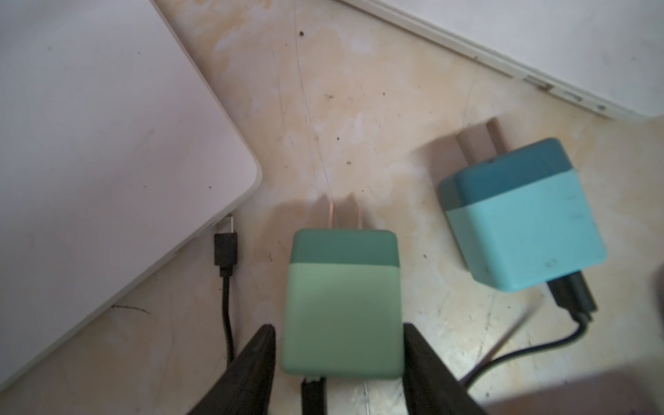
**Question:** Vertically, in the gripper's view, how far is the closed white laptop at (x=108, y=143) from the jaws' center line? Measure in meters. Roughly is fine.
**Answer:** Up 0.06 m.

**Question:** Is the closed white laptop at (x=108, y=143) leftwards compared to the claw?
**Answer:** Yes.

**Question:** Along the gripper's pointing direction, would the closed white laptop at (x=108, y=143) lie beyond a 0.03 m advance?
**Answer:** Yes.

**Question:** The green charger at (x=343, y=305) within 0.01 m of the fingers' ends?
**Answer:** No.

